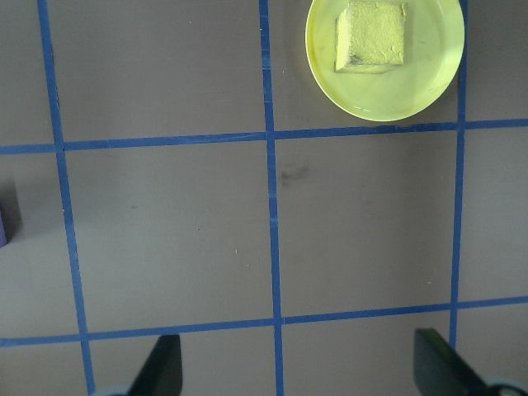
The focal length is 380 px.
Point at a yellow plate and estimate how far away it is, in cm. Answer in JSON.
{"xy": [393, 95], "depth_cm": 45.4}
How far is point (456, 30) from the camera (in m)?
0.436
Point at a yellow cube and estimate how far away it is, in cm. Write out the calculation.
Position in the image: (371, 26)
Opposite edges: (337, 36), (403, 38)
Apparent size = sqrt((403 - 337)**2 + (38 - 36)**2) = 66 px
Actual size ~ 7.0 cm
Depth = focal length * actual size / apparent size = 380 * 7.0 / 66 = 40.3 cm
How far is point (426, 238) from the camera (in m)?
0.490
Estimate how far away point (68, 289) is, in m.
0.464
